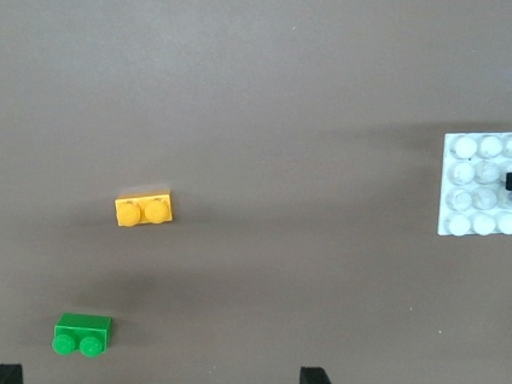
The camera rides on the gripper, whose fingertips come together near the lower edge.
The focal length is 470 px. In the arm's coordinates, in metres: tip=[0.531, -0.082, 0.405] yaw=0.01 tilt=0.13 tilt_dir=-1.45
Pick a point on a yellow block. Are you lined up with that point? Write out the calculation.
Yellow block: at (139, 209)
Spot straight below the gripper: (179, 179)
Gap right in the image ≈ -0.046 m
Gap up in the image ≈ -0.027 m
Image right, in the arm's axes = (cos(yaw), sin(yaw)) = (cos(0.01), sin(0.01)) = (1.000, 0.010)
Image up, in the arm's axes = (-sin(yaw), cos(yaw)) = (-0.010, 1.000)
Move = gap right * image right + gap up * image up = -0.046 * (1.000, 0.010) + (-0.027) * (-0.010, 1.000) = (-0.046, -0.027) m
Target = tip + move = (0.531, -0.082) + (-0.046, -0.027) = (0.485, -0.109) m
Distance to move = sqrt((-0.046)^2 + (-0.027)^2) = 0.053 m
Lined up (within 0.02 m)? 0.053 >= 0.02, so no
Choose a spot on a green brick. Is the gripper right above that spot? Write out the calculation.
Green brick: at (83, 333)
Spot straight below the gripper: (179, 179)
Gap right in the image ≈ -0.119 m
Gap up in the image ≈ -0.177 m
Image right, in the arm's axes = (cos(yaw), sin(yaw)) = (cos(0.01), sin(0.01)) = (1.000, 0.010)
Image up, in the arm's axes = (-sin(yaw), cos(yaw)) = (-0.010, 1.000)
Move = gap right * image right + gap up * image up = -0.119 * (1.000, 0.010) + (-0.177) * (-0.010, 1.000) = (-0.117, -0.178) m
Target = tip + move = (0.531, -0.082) + (-0.117, -0.178) = (0.414, -0.260) m
Distance to move = sqrt((-0.117)^2 + (-0.178)^2) = 0.213 m
Lined up (within 0.02 m)? 0.213 >= 0.02, so no
